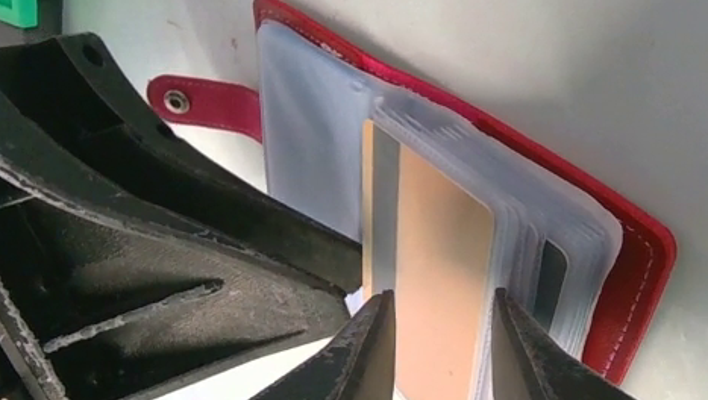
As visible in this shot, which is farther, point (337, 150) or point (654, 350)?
point (337, 150)

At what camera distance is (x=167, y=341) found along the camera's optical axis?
0.191 metres

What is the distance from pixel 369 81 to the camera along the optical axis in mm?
179

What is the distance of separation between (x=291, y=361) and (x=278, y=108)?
158mm

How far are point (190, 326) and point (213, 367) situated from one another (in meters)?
0.013

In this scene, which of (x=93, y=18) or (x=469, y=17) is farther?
(x=93, y=18)

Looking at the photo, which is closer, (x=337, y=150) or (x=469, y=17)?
(x=469, y=17)

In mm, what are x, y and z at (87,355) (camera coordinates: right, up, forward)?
(-73, -43, 191)

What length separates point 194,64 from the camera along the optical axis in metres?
0.301

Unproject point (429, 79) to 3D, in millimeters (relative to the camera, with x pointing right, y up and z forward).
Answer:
(20, 31, 171)

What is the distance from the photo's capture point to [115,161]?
207 millimetres

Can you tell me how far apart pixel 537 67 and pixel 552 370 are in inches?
2.82

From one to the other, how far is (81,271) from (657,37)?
0.510ft

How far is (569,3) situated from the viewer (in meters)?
0.127

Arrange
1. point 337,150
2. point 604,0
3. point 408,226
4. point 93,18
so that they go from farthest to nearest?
point 93,18 > point 337,150 > point 408,226 > point 604,0

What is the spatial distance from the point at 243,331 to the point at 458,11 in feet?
0.337

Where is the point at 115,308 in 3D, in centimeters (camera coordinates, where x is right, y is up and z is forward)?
(-6.3, -3.0, 18.6)

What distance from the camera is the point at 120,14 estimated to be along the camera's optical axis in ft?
1.187

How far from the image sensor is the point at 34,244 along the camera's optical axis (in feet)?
0.607

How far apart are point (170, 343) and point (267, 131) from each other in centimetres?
8.5

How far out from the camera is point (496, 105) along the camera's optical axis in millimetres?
153

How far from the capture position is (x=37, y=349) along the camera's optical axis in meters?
0.179

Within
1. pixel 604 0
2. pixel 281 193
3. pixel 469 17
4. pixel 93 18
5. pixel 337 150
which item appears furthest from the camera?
pixel 93 18
